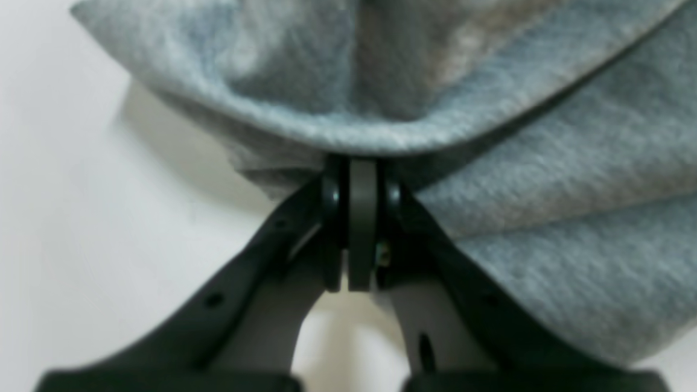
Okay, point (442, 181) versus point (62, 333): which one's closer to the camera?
Point (442, 181)
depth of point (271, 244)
76 mm
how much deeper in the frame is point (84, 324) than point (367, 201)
60 mm
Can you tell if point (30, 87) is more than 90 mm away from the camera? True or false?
True
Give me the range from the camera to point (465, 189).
106 mm
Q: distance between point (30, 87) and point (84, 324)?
102 mm
